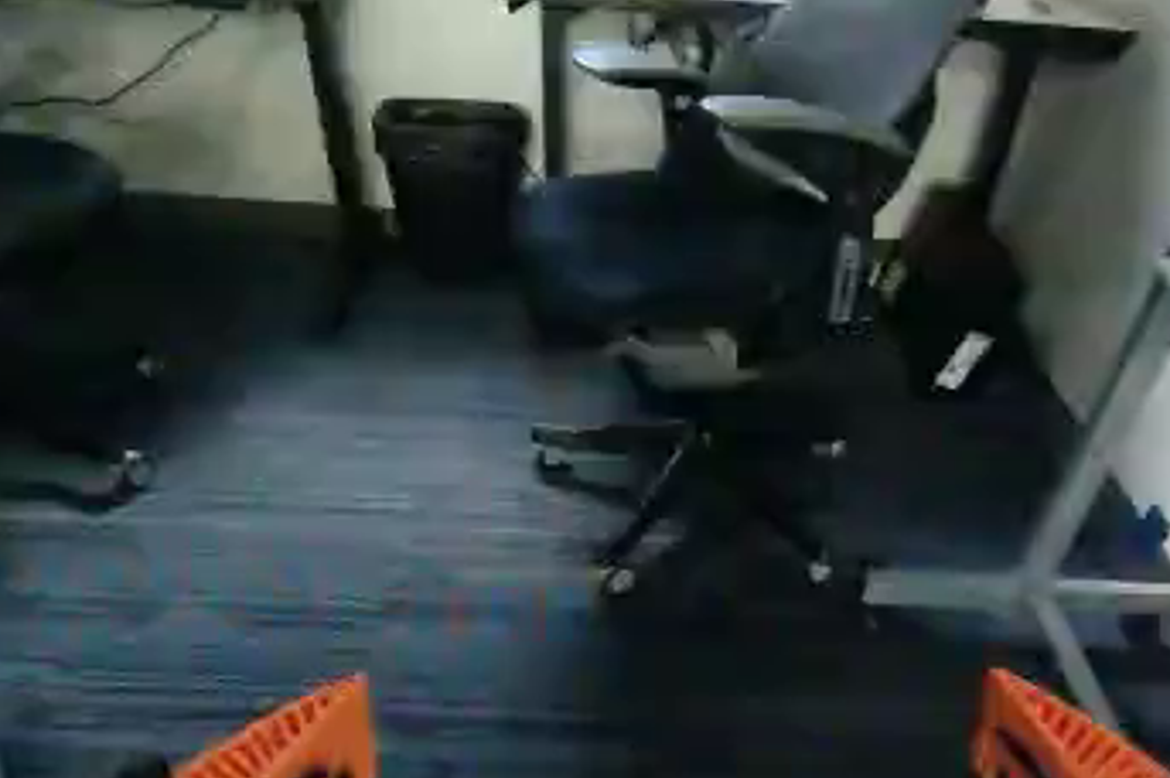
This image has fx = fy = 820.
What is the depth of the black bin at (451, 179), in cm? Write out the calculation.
Real size ≈ 44.6 cm
Endpoints: (451, 100), (451, 281)
Size in the image = 281 - 100 = 181 px
Distance from the camera = focal length · real size / size in the image = 820 · 44.6 / 181 = 202.1 cm
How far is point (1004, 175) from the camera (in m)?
2.115
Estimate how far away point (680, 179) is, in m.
1.356
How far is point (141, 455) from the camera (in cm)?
152.0
